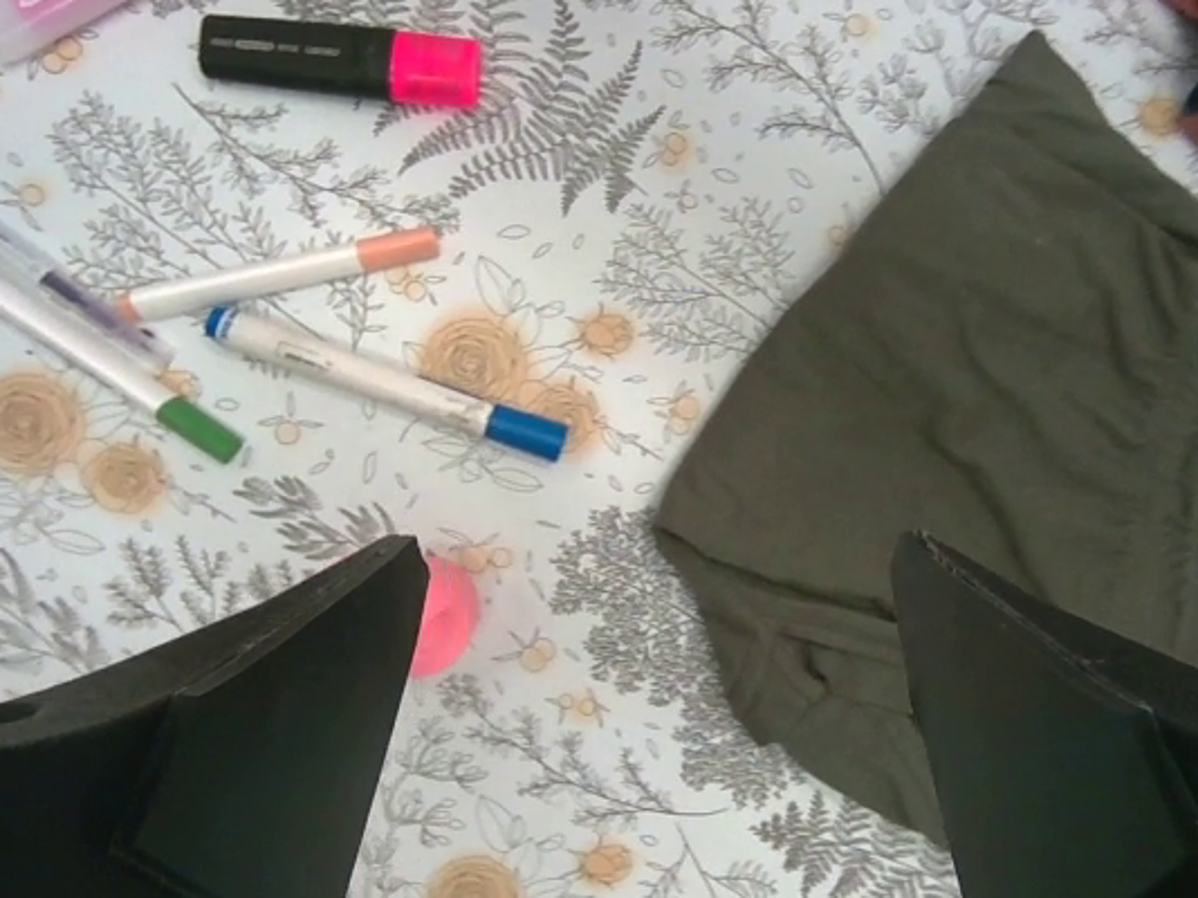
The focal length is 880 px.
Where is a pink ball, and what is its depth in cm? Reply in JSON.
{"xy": [452, 600], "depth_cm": 32.7}
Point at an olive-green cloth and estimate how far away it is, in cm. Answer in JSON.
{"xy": [1039, 369], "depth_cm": 36.0}
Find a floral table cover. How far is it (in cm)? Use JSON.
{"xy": [721, 70], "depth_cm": 36.5}
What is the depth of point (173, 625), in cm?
34.6
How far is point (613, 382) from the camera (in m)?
0.363
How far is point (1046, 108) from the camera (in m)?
0.356
